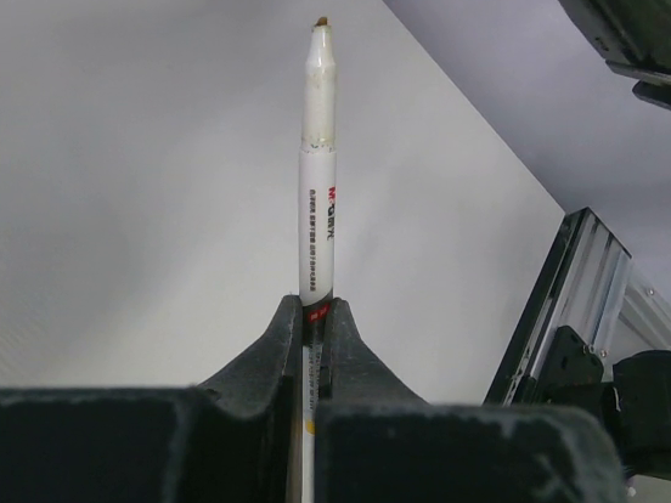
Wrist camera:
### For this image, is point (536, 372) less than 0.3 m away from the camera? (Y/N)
N

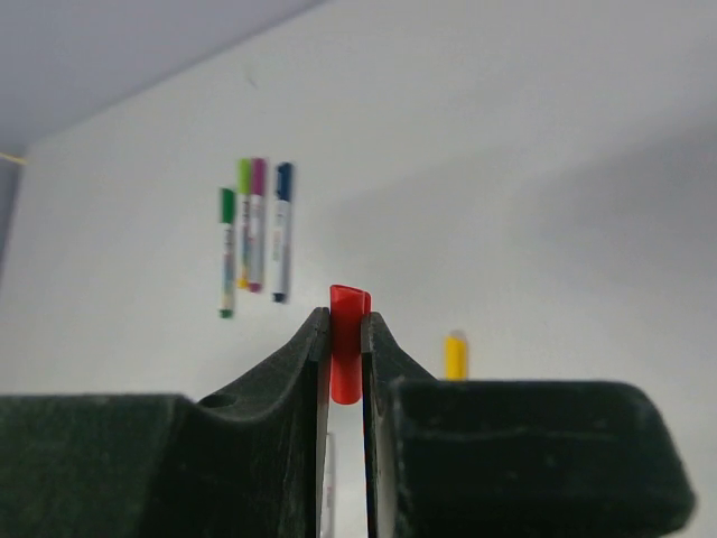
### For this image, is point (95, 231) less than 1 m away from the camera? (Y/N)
Y

